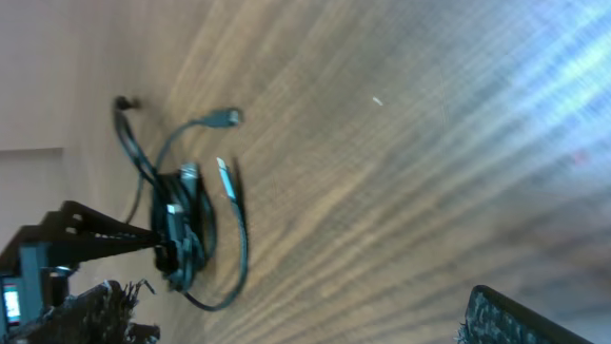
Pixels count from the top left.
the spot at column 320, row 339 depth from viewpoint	7.8 in.
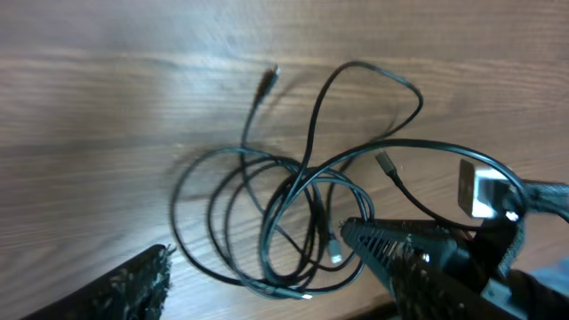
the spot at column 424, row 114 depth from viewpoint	15.2 in.
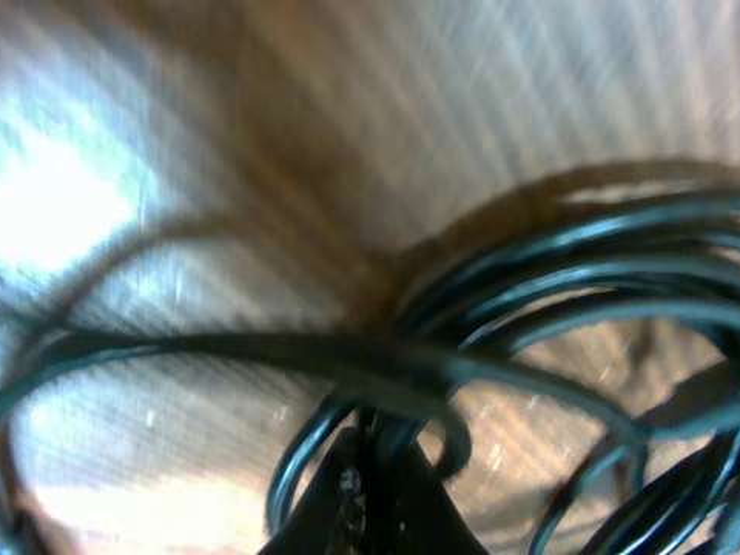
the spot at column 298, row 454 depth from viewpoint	4.1 in.
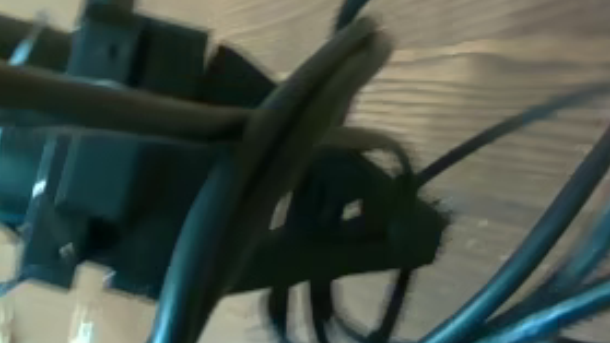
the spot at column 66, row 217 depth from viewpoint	5.9 in.
